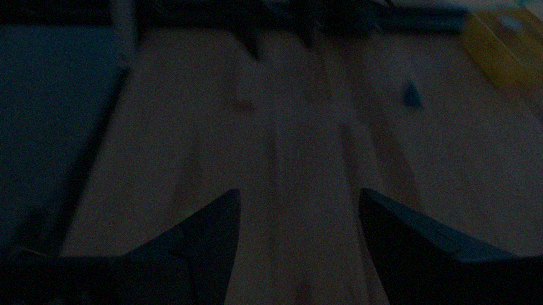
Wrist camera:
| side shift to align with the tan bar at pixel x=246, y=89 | 5.9 cm left. |
